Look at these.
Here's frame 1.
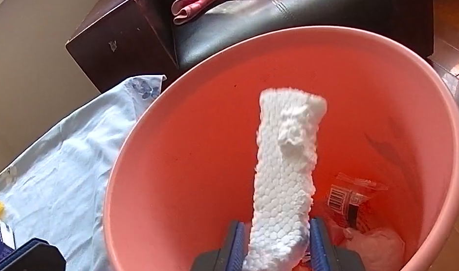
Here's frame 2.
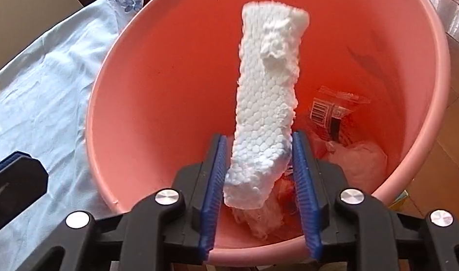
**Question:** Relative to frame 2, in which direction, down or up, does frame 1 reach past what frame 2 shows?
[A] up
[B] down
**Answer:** A

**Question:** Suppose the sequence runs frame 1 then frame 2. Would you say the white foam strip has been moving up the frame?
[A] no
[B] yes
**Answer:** B

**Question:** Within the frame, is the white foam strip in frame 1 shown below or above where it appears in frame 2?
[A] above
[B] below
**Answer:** B

